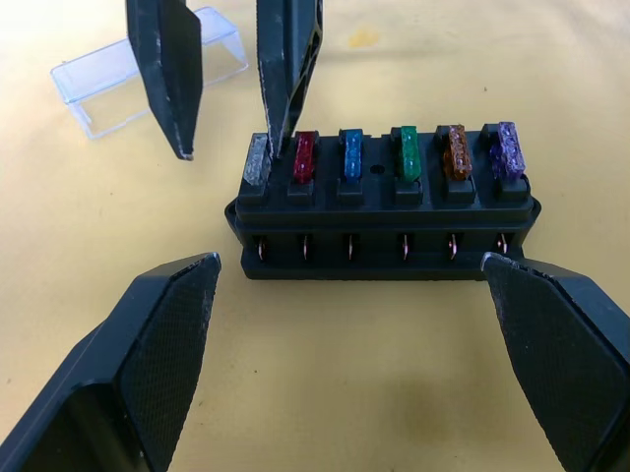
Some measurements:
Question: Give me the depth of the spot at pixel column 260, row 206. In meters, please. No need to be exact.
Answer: 0.13 meters.

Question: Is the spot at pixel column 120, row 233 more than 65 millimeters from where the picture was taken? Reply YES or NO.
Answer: YES.

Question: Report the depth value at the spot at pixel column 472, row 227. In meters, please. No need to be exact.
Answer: 0.12 meters.

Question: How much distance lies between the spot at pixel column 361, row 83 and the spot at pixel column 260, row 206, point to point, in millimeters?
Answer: 115 millimeters.

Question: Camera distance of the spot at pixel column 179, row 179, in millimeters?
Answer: 175 millimeters.

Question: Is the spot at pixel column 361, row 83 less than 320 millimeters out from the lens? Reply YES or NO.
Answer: YES.

